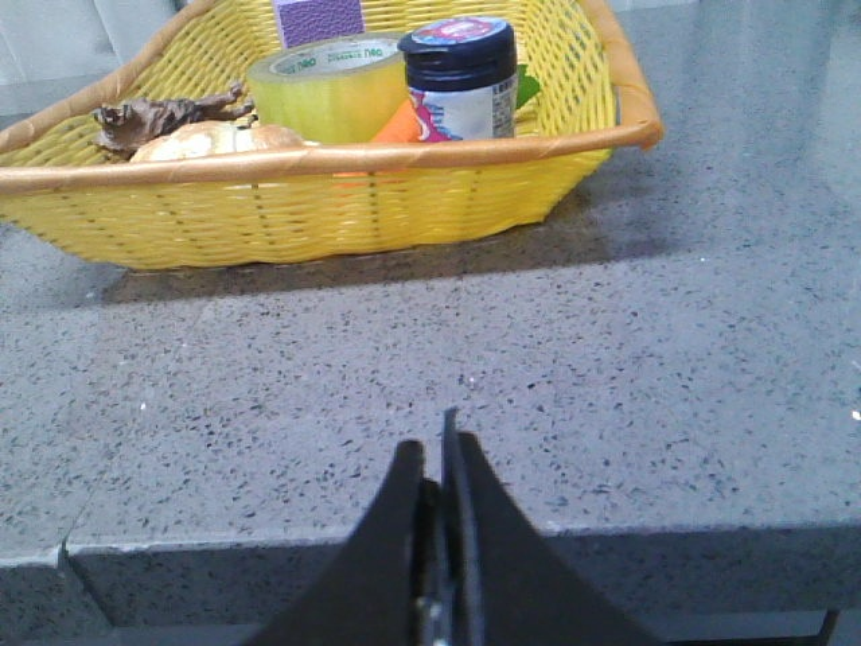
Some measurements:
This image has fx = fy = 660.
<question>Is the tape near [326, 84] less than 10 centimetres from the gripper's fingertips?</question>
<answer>No</answer>
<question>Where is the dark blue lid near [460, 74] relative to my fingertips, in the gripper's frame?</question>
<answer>1.0 centimetres to the right, 6.5 centimetres up, 18.7 centimetres forward</answer>
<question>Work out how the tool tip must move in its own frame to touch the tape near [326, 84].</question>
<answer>5.9 centimetres to the left, 5.8 centimetres up, 27.9 centimetres forward</answer>
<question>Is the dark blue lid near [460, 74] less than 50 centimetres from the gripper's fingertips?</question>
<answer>Yes</answer>
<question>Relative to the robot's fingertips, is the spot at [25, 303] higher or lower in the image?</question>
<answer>Higher</answer>
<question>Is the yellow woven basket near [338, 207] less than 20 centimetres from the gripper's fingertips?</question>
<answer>Yes</answer>
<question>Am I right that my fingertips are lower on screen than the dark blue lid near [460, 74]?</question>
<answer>Yes</answer>
